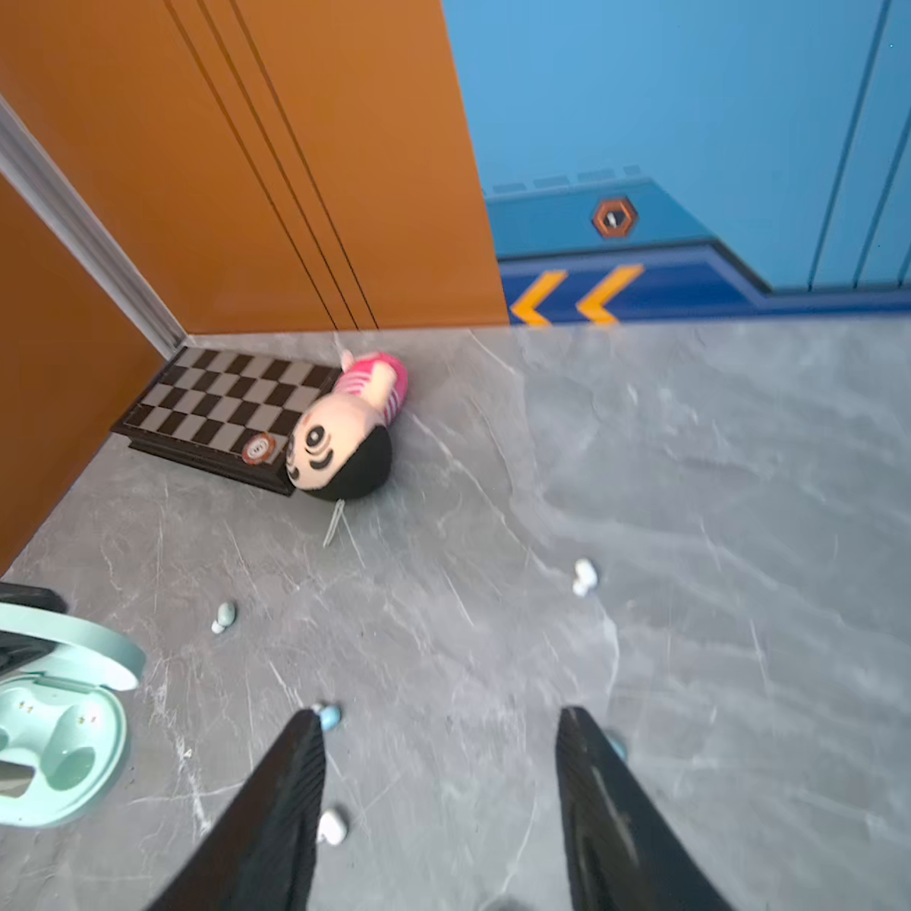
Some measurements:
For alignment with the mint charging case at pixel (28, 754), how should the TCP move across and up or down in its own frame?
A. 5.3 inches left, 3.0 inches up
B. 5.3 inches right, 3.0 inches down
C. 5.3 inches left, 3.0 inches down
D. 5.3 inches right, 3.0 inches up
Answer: C. 5.3 inches left, 3.0 inches down
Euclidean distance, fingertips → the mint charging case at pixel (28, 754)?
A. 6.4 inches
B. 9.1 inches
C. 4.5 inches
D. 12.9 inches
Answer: A. 6.4 inches
